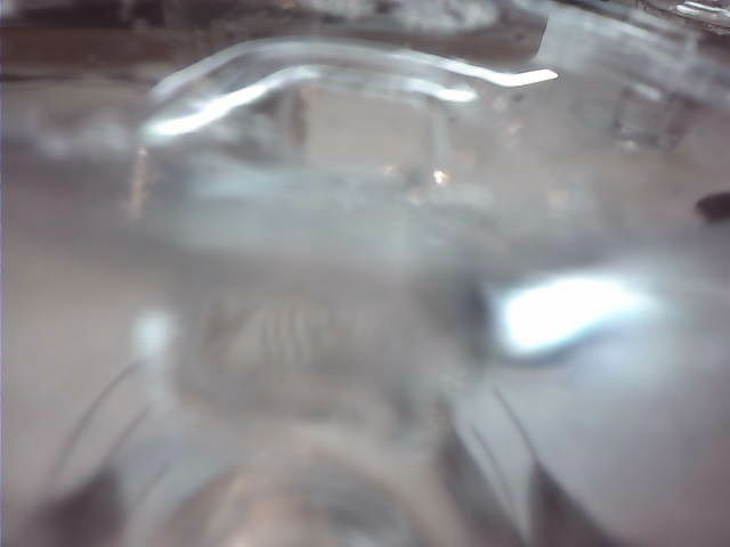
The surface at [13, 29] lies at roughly 46 centimetres from the camera.
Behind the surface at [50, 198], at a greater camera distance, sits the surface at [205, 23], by 24 centimetres.
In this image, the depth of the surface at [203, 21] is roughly 51 centimetres.
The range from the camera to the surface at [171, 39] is 49 centimetres.
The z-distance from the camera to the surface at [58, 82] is 38 centimetres.
